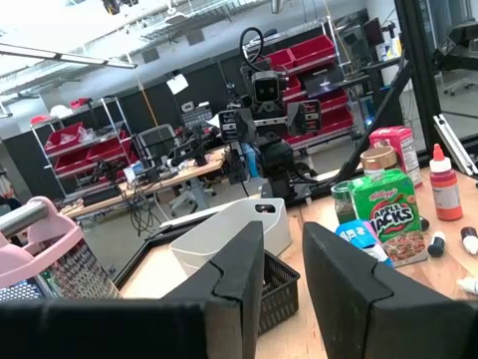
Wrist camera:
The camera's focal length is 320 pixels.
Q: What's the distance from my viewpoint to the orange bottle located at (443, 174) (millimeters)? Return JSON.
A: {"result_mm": 478}
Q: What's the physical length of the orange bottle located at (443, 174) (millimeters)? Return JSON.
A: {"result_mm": 119}
